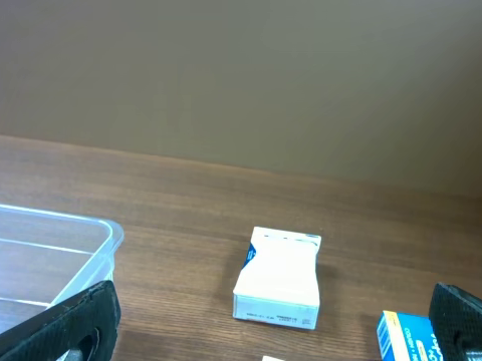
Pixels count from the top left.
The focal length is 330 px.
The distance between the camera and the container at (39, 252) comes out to 267 mm.
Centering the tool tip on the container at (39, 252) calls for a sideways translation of 203 mm left.
